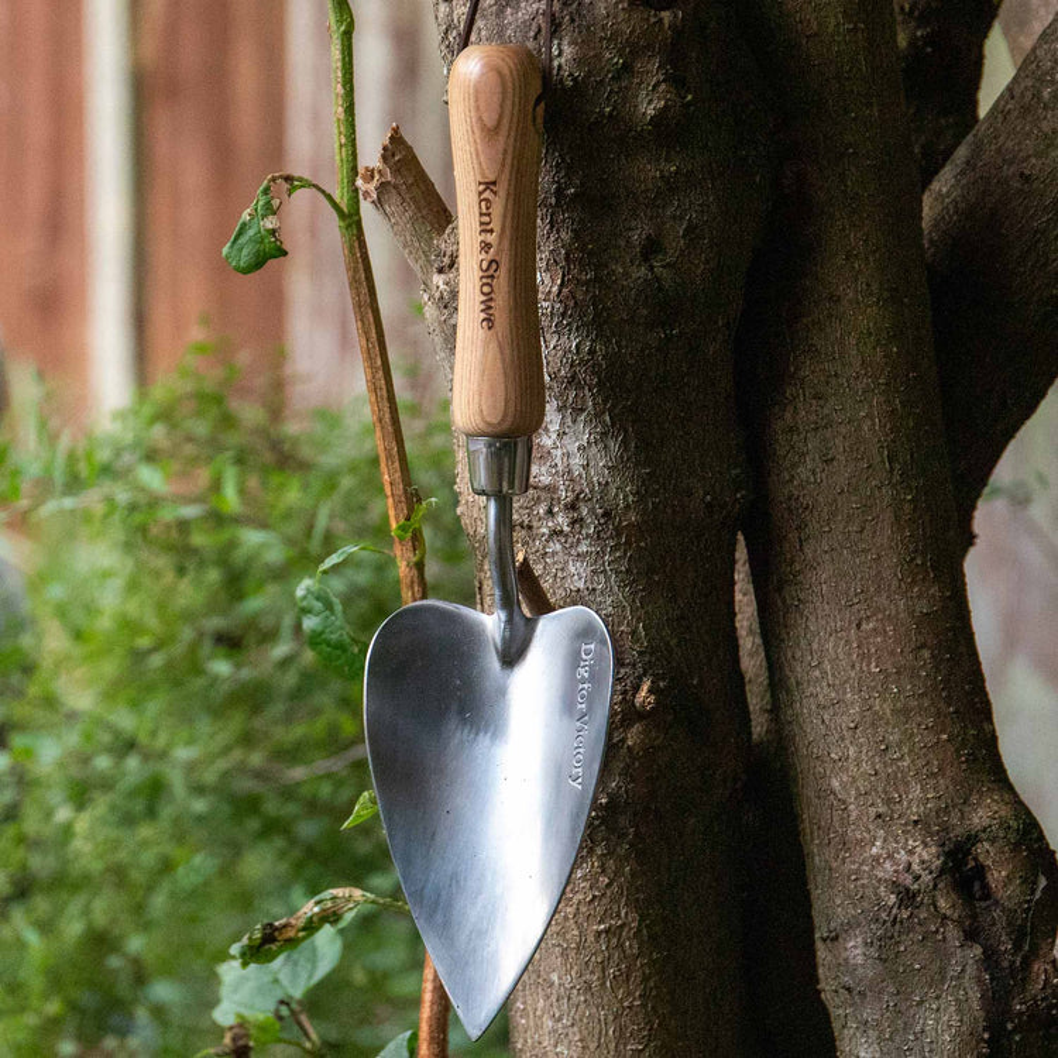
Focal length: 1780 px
What's the biggest dimension of the bare branch stub? Measure in meters. The real-world length of the bare branch stub comes to approximately 0.054m.
Along the viewing direction, how far away is the light wood handle located at (497, 241)? Measure in meters. From the viewpoint of this photo, the light wood handle located at (497, 241) is 0.543m away.
What's the straight distance from the metal shank located at (498, 488) over to the bare branch stub located at (406, 202)? Measure in meters. A string stretched from the metal shank located at (498, 488) to the bare branch stub located at (406, 202) would measure 0.128m.
how long the garden trowel is? Measure in meters. The estimate for the length of the garden trowel is 0.320m.
Which of the metal shank and the light wood handle located at (497, 241) is the physically bigger object? Between the metal shank and the light wood handle located at (497, 241), the one that would be longer end to end is the light wood handle.
